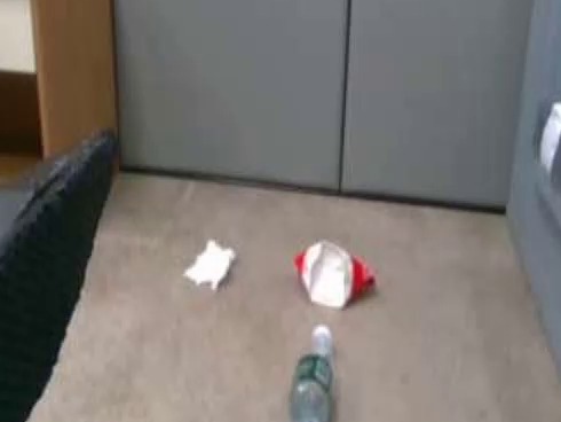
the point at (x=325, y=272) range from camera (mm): 1003
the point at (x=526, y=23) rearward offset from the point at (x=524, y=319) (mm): 155
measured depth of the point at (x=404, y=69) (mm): 1202
